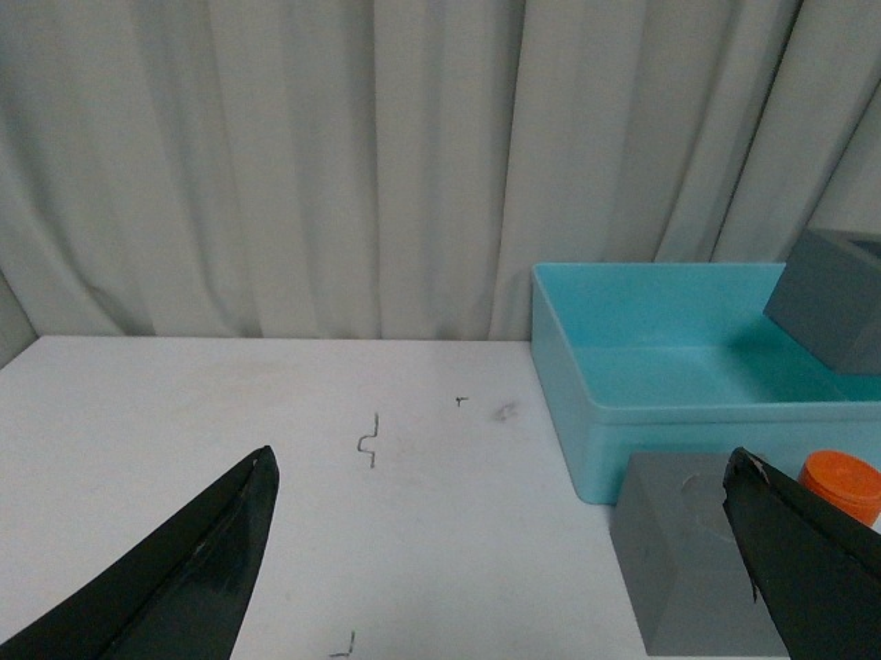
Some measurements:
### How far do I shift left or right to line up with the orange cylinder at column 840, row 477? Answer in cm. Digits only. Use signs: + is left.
-23.8

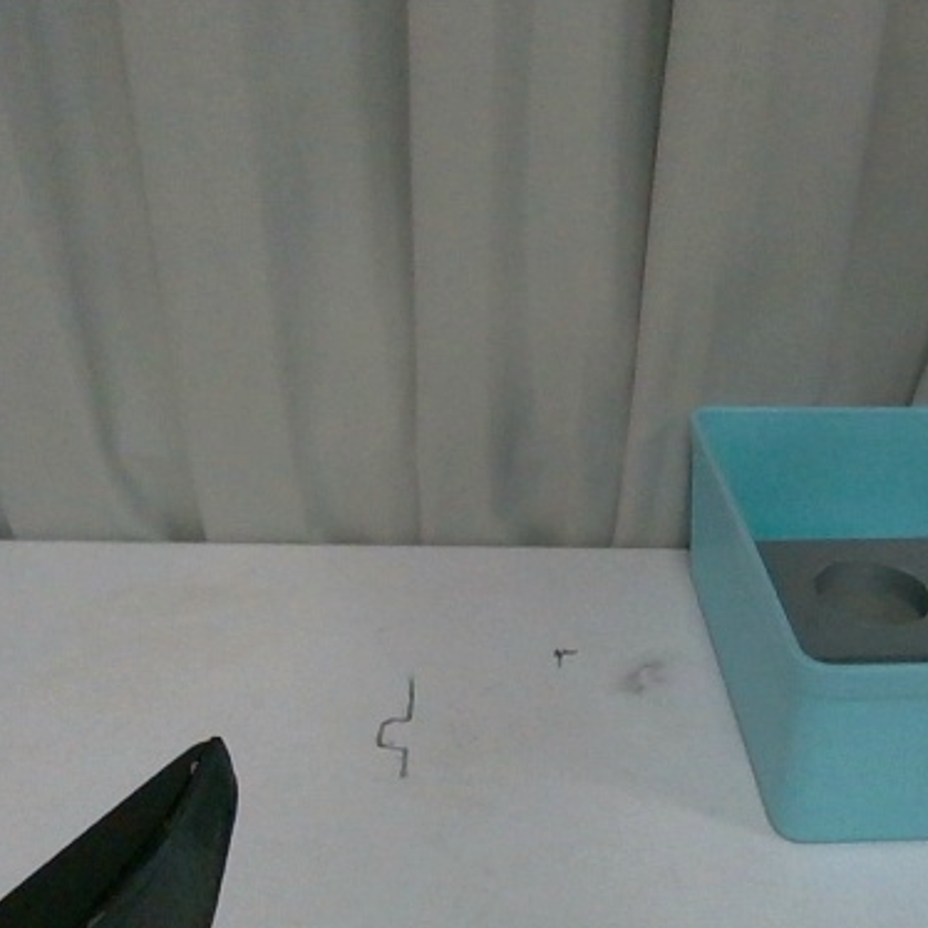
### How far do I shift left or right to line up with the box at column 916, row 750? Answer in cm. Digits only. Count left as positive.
-14.2

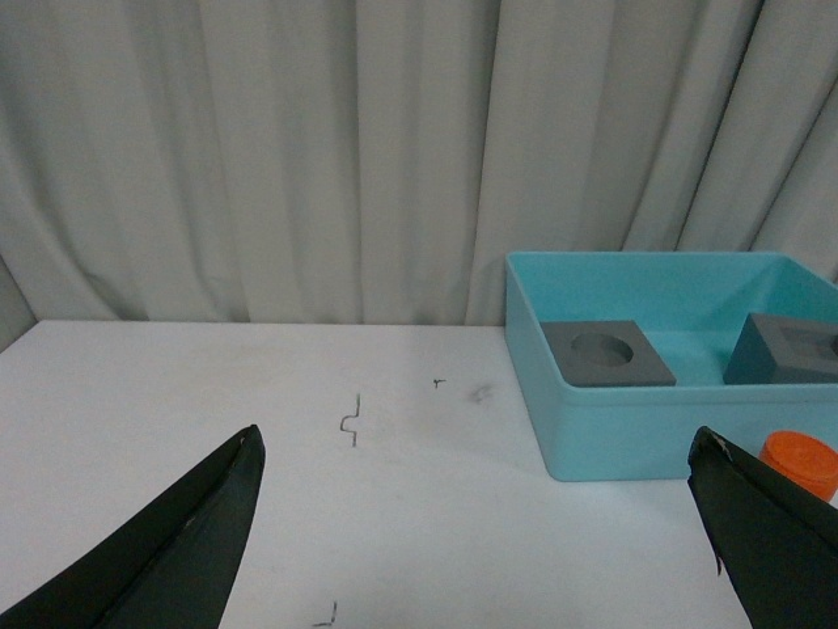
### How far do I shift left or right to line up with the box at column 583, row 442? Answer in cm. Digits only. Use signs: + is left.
-11.4

